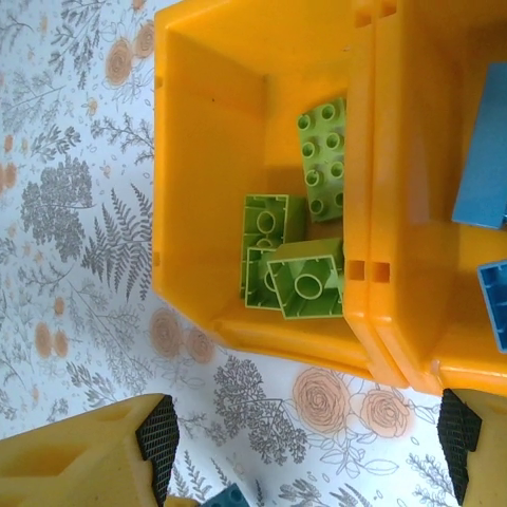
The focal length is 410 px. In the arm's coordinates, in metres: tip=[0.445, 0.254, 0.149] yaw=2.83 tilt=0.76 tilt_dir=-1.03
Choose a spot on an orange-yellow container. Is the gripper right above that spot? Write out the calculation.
Orange-yellow container: pixel (244, 63)
Spot straight below the gripper: (424, 350)
Gap right in the image ~ -0.110 m
Gap up in the image ~ 0.153 m
Image right, in the arm's axes = (cos(yaw), sin(yaw)) = (cos(2.83), sin(2.83)) = (-0.952, 0.307)
Image up, in the arm's axes = (-sin(yaw), cos(yaw)) = (-0.307, -0.952)
Move = gap right * image right + gap up * image up = -0.110 * (-0.952, 0.307) + 0.153 * (-0.307, -0.952) = (0.058, -0.179) m
New position = tip + move = (0.445, 0.254) + (0.058, -0.179) = (0.503, 0.075) m
Length of the move = sqrt(0.058**2 + (-0.179)**2) = 0.188 m
Lined up (within 0.02 m)? 0.188 >= 0.02, so no
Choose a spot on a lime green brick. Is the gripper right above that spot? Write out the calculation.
Lime green brick: pixel (322, 124)
Spot straight below the gripper: (424, 350)
Gap right in the image ~ -0.067 m
Gap up in the image ~ 0.112 m
Image right, in the arm's axes = (cos(yaw), sin(yaw)) = (cos(2.83), sin(2.83)) = (-0.952, 0.307)
Image up, in the arm's axes = (-sin(yaw), cos(yaw)) = (-0.307, -0.952)
Move = gap right * image right + gap up * image up = -0.067 * (-0.952, 0.307) + 0.112 * (-0.307, -0.952) = (0.029, -0.127) m
New position = tip + move = (0.445, 0.254) + (0.029, -0.127) = (0.474, 0.127) m
Length of the move = sqrt(0.029**2 + (-0.127)**2) = 0.130 m
Lined up (within 0.02 m)? 0.130 >= 0.02, so no
